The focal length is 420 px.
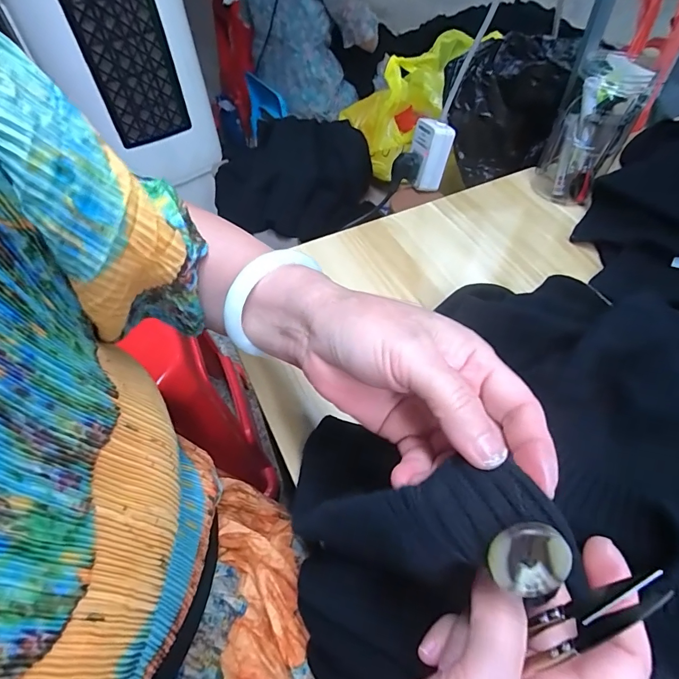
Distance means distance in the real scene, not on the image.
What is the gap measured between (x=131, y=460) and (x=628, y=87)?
0.582 m

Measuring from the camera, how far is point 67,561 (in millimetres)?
164

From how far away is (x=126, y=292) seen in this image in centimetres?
19.5

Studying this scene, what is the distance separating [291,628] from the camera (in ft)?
1.244

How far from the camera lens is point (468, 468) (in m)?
0.160

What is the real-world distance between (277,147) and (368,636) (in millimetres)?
838

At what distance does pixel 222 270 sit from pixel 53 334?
10.7cm

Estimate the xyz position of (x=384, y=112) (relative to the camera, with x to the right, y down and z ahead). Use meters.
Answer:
(0.082, -0.413, 0.757)

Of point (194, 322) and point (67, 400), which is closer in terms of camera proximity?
point (67, 400)

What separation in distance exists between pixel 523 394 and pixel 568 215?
45.7cm

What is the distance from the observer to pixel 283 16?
125.3 cm

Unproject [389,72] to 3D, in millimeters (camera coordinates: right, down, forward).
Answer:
(90, -483, 749)

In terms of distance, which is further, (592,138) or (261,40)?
(261,40)

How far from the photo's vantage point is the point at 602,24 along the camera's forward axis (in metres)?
0.474

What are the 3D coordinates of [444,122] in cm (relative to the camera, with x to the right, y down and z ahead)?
(14.7, -30.4, 58.0)

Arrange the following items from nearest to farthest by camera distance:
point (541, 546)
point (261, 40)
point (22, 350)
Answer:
point (541, 546)
point (22, 350)
point (261, 40)

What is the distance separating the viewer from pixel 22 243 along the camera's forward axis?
0.162 m

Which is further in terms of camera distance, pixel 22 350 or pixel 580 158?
pixel 580 158

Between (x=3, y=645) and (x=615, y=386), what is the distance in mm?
382

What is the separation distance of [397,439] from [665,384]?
0.243 m

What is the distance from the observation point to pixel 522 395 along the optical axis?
0.585 ft

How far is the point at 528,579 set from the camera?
0.471ft

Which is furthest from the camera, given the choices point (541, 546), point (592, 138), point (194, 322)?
point (592, 138)
